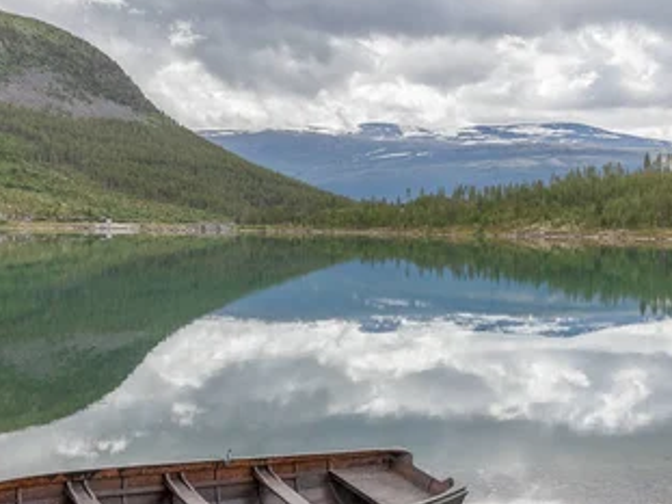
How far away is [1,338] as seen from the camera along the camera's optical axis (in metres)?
52.7

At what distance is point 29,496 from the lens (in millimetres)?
17554

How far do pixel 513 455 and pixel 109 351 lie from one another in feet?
91.0

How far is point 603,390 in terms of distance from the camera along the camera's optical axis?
39175mm

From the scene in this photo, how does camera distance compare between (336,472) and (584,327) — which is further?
(584,327)

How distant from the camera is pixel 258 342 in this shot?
53.3m

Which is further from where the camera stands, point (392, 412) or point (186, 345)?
point (186, 345)

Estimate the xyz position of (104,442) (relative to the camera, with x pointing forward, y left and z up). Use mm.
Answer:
(30323, 7580, -6309)

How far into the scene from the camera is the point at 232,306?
72475mm

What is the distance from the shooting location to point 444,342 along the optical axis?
176ft

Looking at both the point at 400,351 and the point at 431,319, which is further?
the point at 431,319

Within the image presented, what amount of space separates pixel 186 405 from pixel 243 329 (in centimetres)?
2256

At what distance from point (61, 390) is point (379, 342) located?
2025 cm

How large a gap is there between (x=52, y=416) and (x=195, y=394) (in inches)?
245

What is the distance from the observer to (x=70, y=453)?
29023 millimetres

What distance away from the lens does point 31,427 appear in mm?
32378

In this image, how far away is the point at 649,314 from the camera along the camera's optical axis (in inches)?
2647

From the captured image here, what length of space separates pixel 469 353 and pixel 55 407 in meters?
22.8

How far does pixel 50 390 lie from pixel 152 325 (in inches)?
810

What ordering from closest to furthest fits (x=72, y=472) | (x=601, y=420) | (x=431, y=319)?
1. (x=72, y=472)
2. (x=601, y=420)
3. (x=431, y=319)

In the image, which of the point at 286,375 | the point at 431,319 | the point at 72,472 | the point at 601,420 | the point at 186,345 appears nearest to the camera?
the point at 72,472

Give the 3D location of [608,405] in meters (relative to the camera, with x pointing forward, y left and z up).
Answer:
(35.79, -11.14, -6.28)

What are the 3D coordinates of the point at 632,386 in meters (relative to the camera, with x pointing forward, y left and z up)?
(40.12, -13.60, -6.16)
